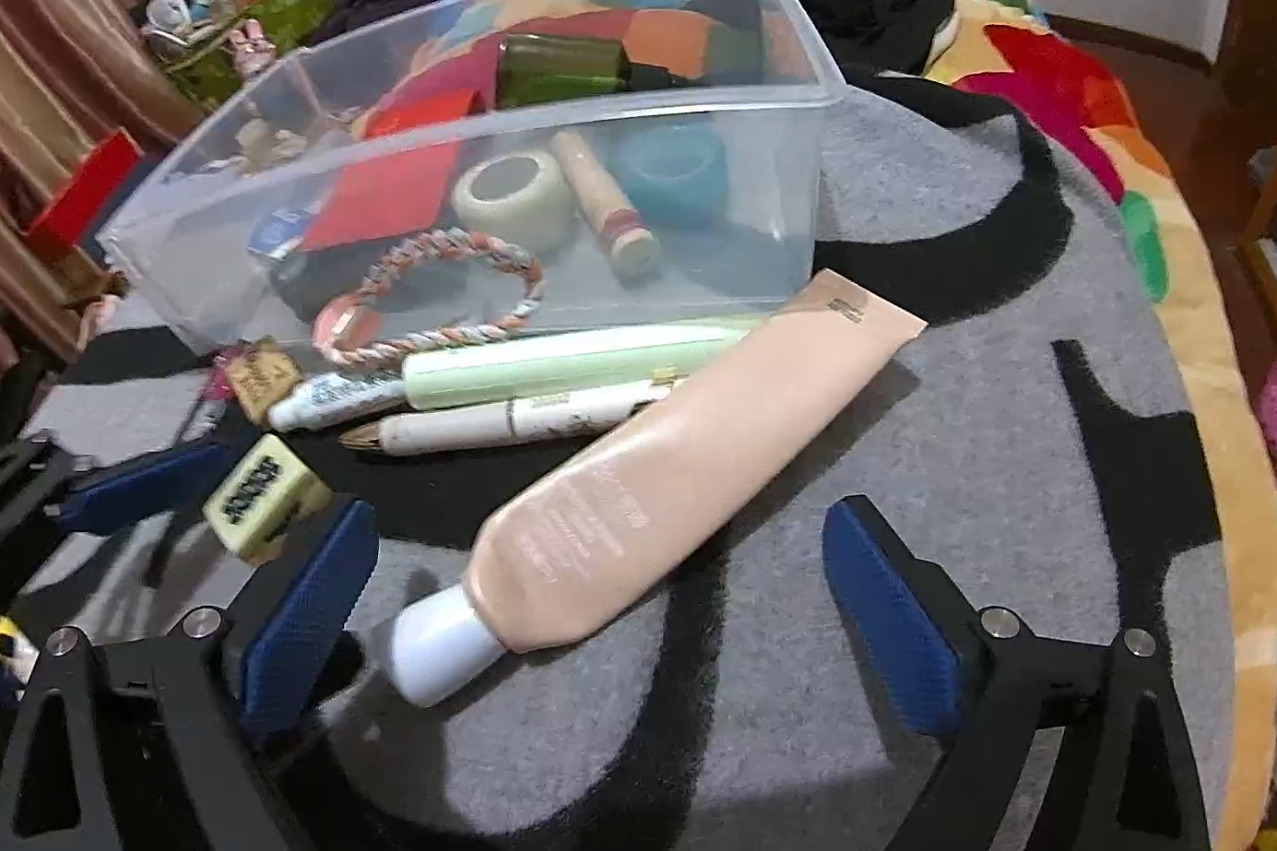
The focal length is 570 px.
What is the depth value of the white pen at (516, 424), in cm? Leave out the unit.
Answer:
14
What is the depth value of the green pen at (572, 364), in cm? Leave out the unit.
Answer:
14
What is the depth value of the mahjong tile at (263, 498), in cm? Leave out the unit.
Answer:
14
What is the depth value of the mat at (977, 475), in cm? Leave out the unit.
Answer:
11
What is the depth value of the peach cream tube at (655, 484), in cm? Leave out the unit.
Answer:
12
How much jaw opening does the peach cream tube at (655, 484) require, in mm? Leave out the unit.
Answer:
32
